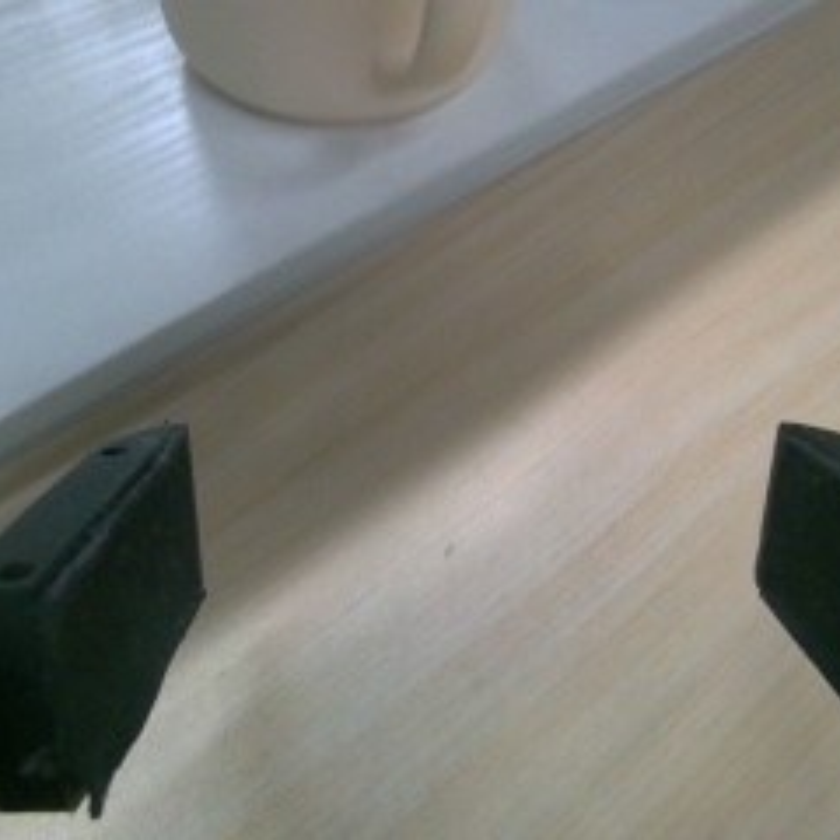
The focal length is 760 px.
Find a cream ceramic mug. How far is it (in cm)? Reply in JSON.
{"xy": [313, 61], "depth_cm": 16.7}
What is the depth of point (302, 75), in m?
0.17
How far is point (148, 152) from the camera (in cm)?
17.2
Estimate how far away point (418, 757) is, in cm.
12.0
